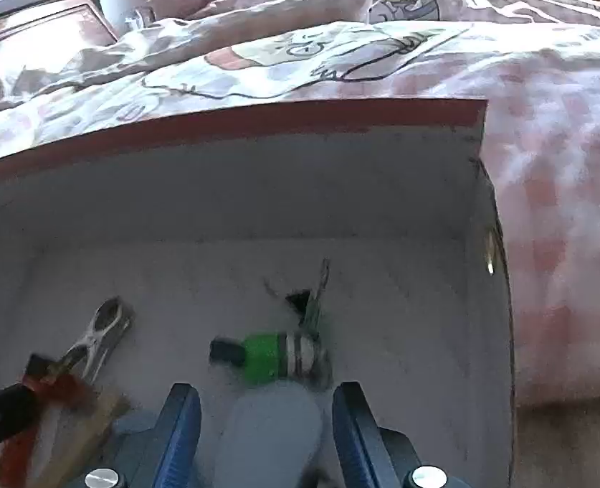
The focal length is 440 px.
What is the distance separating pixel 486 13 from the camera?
732mm

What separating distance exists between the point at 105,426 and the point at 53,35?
5.531 ft

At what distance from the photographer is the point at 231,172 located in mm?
188

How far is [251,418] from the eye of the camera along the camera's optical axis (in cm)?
17.1

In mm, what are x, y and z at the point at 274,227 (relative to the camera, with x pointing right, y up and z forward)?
(-13, 9, 224)

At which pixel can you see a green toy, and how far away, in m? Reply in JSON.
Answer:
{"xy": [276, 357], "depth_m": 0.174}

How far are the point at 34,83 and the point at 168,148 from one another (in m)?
0.54

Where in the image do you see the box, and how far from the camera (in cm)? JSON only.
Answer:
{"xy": [233, 123], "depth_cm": 16.3}

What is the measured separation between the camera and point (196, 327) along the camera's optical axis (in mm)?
214

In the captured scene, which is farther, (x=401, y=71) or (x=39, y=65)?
(x=39, y=65)

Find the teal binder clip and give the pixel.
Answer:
(313, 299)

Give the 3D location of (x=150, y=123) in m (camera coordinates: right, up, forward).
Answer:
(-0.059, 0.050, 0.166)

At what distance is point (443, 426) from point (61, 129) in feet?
1.33

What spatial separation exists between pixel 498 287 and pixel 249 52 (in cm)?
33.0

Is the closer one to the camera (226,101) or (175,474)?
(175,474)

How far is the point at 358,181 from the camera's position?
184 millimetres

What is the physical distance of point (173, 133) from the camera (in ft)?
0.56

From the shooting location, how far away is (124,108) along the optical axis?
0.35 m

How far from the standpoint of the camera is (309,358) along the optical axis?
0.590ft

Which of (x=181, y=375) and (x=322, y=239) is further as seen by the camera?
(x=322, y=239)
